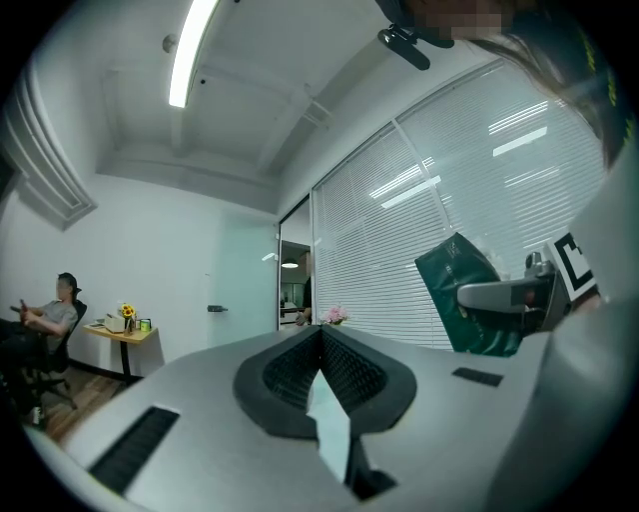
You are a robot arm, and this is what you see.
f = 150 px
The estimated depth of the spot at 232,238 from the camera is 1.9m.
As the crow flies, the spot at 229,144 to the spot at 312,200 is 1.9m.
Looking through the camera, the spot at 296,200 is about 2.0m away.
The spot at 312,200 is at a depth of 1.7m.
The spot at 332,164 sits 1.4m from the camera.
